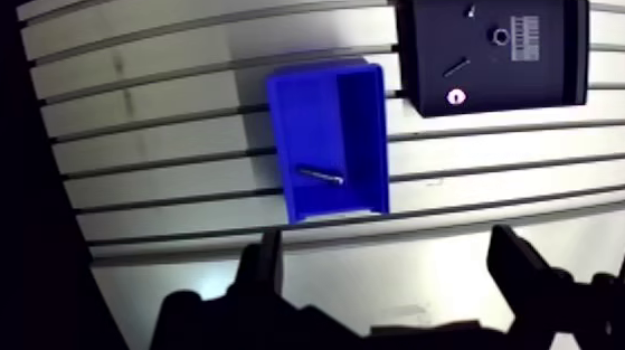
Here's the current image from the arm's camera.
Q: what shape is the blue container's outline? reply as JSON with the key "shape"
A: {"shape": "rectangular"}
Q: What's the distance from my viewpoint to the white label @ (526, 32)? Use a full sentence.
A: The estimated depth of the white label @ (526, 32) from the camera is 41.1 centimetres.
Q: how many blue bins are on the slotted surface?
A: just one
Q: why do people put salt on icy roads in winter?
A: Salt lowers the freezing point of water, so the ice melts and the road gets less slippery.
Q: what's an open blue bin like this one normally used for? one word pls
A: Storage
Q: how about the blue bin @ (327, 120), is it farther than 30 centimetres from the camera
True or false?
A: True.
